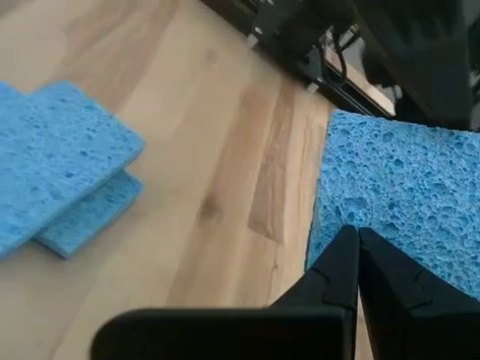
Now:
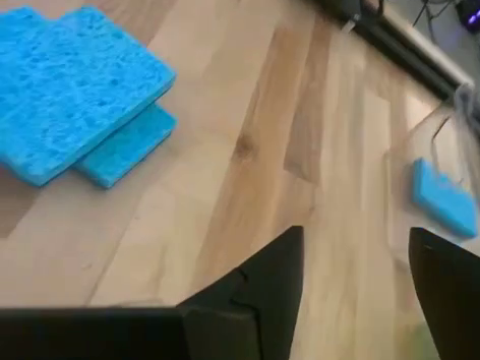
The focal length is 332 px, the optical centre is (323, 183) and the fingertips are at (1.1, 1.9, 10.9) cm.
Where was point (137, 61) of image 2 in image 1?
[108, 132]
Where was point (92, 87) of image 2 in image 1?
[59, 160]
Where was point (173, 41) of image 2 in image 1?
[145, 105]
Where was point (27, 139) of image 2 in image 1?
out of view
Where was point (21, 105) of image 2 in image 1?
out of view
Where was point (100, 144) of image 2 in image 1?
[63, 215]
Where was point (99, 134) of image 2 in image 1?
[62, 206]
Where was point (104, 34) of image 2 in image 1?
[76, 106]
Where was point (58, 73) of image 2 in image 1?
[26, 147]
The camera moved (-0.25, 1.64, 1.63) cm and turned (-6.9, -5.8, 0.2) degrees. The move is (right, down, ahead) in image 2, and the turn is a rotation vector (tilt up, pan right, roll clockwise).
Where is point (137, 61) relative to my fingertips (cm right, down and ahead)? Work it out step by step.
Match in image 1: (108, 132)
Lens distortion: small
Without the rotation = (108, 132) rotated by (6.9, 5.8, -0.2) degrees = (148, 95)
Disparity in y = 95 - 61 = 34 px
Pixels from centre = 95 - 183 = -88 px
Depth = (focal length · move down - pixels from centre · move ahead) / disparity = (332 · 1.64 - (-88) · 1.63) / 34 = (544.48 - (-143.44)) / 34 = 687.92 / 34 = 20.2 cm
Right of the camera ≈ -11.5 cm
Down from the camera ≈ -7.5 cm
Offset = (right, down, depth) - fingertips = (-11.5, -7.5, 20.2) - (1.1, 1.9, 10.9) = (-12.6, -9.4, 9.3) cm
Between the fingers? no
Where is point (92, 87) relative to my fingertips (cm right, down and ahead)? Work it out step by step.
Match in image 1: (59, 160)
Lens distortion: small
Without the rotation = (59, 160) rotated by (6.9, 5.8, -0.2) degrees = (106, 123)
Disparity in y = 123 - 87 = 36 px
Pixels from centre = 123 - 183 = -60 px
Depth = (focal length · move down - pixels from centre · move ahead) / disparity = (332 · 1.64 - (-60) · 1.63) / 36 = (544.48 - (-97.8)) / 36 = 642.28 / 36 = 17.8 cm
Right of the camera ≈ -12.6 cm
Down from the camera ≈ -5.2 cm
Offset = (right, down, depth) - fingertips = (-12.6, -5.2, 17.8) - (1.1, 1.9, 10.9) = (-13.7, -7.1, 6.9) cm
Between the fingers? no
